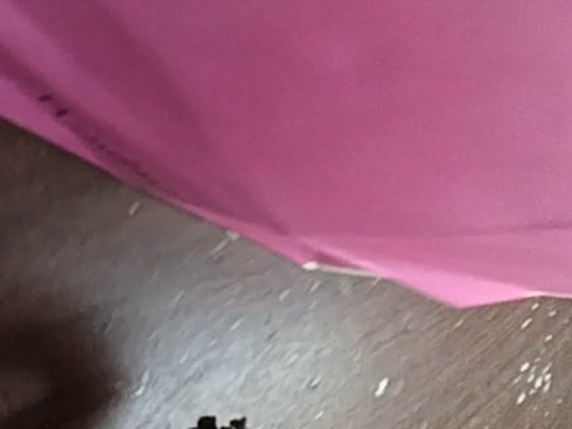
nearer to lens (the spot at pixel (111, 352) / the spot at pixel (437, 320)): The spot at pixel (111, 352).
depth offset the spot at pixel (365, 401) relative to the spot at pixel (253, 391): 2 centimeters.
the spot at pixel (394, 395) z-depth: 16 centimeters.
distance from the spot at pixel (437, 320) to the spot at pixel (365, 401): 4 centimeters.
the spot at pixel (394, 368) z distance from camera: 16 centimeters.
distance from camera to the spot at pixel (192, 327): 12 centimeters.
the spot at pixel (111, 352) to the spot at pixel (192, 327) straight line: 2 centimeters.
